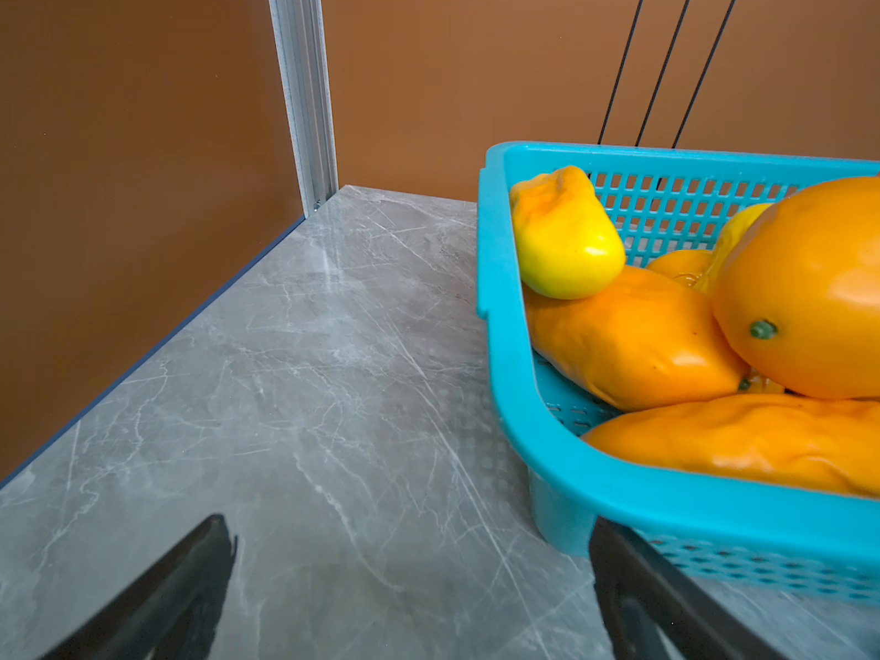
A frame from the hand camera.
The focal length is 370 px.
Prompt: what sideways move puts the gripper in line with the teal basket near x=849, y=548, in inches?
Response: For the teal basket near x=849, y=548: 3.4 inches right.

